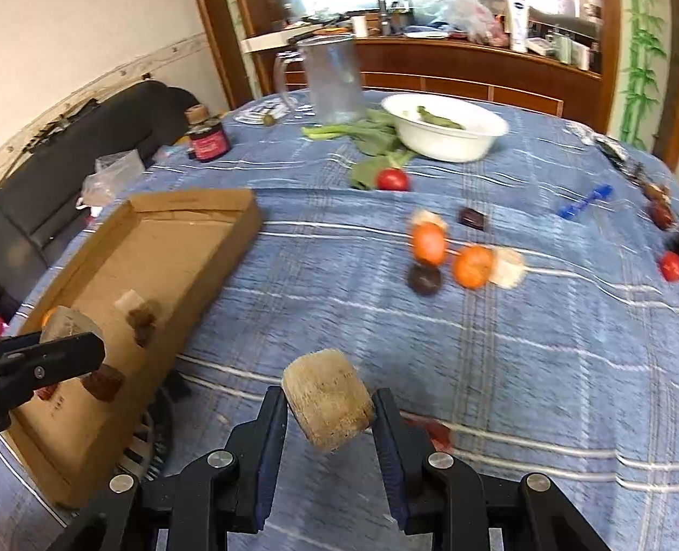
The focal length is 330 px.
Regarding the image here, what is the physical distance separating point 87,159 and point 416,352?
4.150 ft

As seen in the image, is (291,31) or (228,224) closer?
(228,224)

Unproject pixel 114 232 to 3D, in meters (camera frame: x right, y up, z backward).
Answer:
(-0.276, 0.061, -0.340)

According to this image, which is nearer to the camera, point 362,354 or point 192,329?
point 362,354

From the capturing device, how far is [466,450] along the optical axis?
6.13 inches

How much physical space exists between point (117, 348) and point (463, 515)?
28.1cm

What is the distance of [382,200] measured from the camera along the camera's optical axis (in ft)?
1.01

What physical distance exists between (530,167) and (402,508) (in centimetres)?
40.9

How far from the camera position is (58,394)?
203 millimetres

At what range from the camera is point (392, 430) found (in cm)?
8.4

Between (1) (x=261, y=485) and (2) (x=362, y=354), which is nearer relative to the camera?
(1) (x=261, y=485)

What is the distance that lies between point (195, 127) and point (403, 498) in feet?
1.72

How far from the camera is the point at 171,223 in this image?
35.3cm

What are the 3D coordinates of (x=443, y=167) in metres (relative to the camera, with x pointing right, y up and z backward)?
(0.119, 0.126, -0.355)

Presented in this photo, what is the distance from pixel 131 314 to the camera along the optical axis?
226 mm

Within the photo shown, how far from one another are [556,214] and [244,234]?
0.30 m

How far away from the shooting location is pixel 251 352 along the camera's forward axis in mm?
219

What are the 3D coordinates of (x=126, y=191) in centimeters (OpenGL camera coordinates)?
(-33.5, 14.4, -43.9)

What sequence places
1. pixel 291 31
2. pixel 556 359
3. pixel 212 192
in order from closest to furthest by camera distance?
pixel 556 359, pixel 212 192, pixel 291 31

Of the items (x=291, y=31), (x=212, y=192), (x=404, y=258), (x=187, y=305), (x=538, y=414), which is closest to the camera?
(x=538, y=414)

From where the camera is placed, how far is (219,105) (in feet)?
4.76

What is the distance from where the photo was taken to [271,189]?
335 mm

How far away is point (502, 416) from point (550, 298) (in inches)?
4.18
